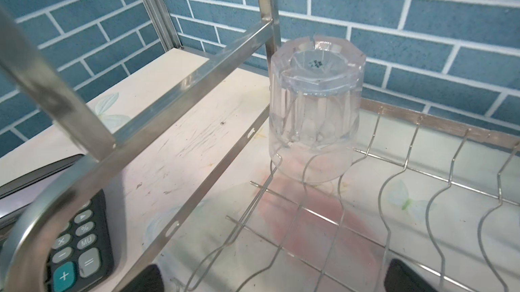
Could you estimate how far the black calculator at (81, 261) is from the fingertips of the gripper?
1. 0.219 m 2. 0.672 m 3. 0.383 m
1
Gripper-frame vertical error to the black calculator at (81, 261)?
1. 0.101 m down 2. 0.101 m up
1
